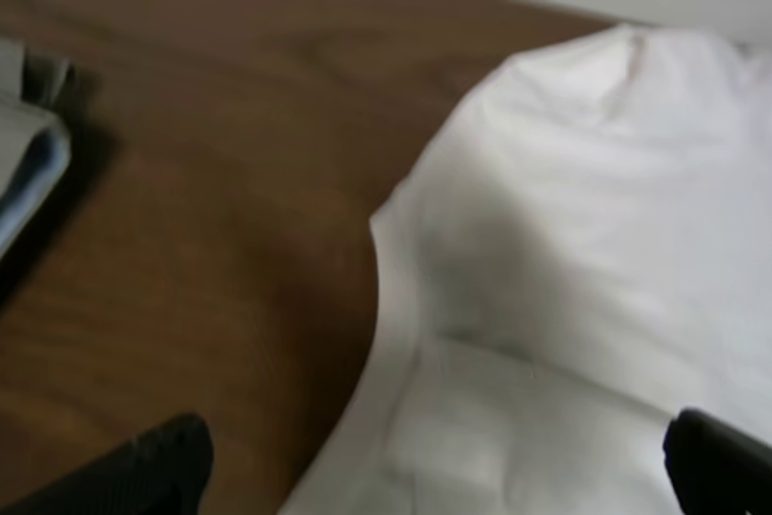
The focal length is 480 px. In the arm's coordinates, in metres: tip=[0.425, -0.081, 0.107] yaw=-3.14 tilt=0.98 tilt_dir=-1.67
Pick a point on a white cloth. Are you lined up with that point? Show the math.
White cloth: pixel (641, 241)
Spot straight below the gripper: (392, 487)
Error right in the image ≈ 0.129 m
Error up in the image ≈ 0.127 m
Image right, in the arm's axes = (cos(yaw), sin(yaw)) = (cos(-3.14), sin(-3.14)) = (-1.000, -0.002)
Image up, in the arm's axes = (-sin(yaw), cos(yaw)) = (0.002, -1.000)
Move = error right × image right + error up × image up = 0.129 × (-1.000, -0.002) + 0.127 × (0.002, -1.000) = (-0.129, -0.127) m
Target = tip + move = (0.425, -0.081) + (-0.129, -0.127) = (0.296, -0.208) m
Distance to move = √((-0.129)² + (-0.127)²) = 0.181 m
Lined up (within 0.02 m)? 0.181 ≥ 0.02, so no
